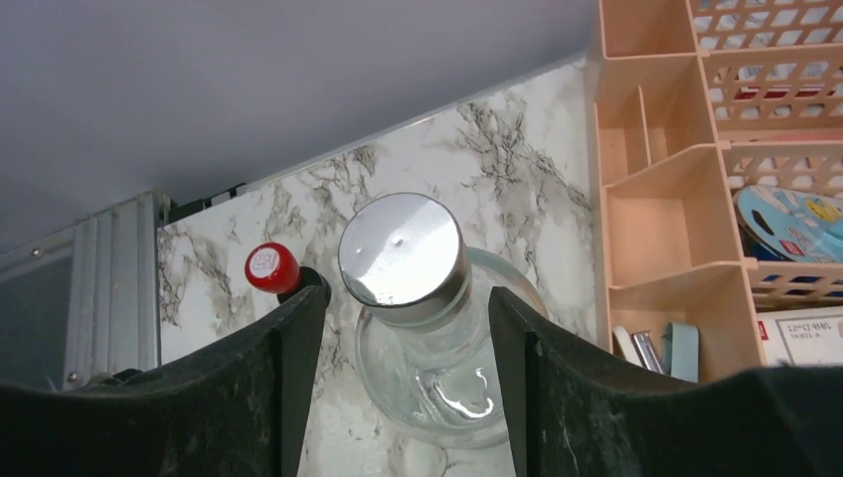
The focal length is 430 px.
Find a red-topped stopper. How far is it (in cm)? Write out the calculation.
Pixel: (273, 277)
Endpoints: (245, 268), (298, 268)
Apparent span = 298 - 245 = 53 px
True span ≈ 3.7 cm
Distance = focal length × true span / apparent span = 430 × 3.7 / 53 = 30.0 cm
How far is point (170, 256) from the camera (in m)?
0.419
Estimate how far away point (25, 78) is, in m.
0.326
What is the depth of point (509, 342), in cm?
11.3
